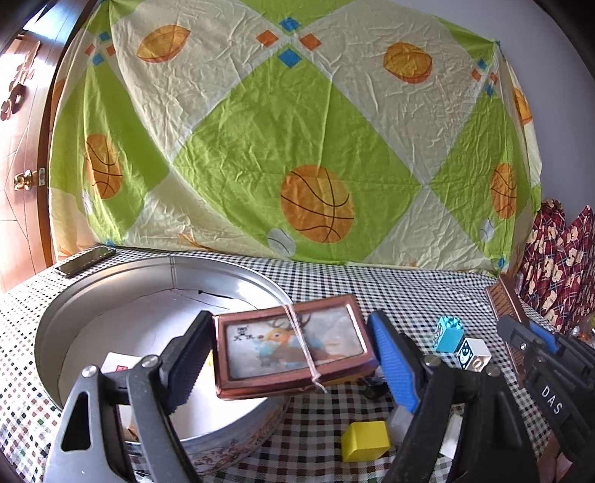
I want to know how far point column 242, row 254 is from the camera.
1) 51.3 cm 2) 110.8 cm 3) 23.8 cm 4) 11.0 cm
1
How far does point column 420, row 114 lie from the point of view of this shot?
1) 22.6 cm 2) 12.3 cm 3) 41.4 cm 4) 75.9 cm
3
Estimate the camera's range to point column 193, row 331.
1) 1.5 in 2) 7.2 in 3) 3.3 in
3
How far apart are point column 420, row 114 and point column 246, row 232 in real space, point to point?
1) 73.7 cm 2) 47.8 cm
2
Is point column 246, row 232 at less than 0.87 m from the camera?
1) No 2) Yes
2
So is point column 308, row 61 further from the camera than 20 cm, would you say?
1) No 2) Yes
2
